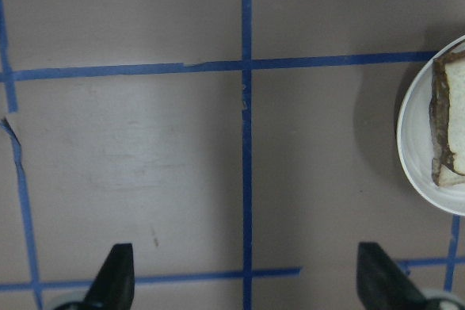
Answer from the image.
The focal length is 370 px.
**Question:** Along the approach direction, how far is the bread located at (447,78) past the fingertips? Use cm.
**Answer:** 18.2 cm

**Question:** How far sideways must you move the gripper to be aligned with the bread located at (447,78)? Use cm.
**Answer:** right by 19.8 cm

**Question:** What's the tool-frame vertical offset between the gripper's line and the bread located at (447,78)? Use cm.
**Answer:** up by 7.7 cm

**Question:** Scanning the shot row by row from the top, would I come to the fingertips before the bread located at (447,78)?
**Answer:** no

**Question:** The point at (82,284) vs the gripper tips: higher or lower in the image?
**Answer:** lower

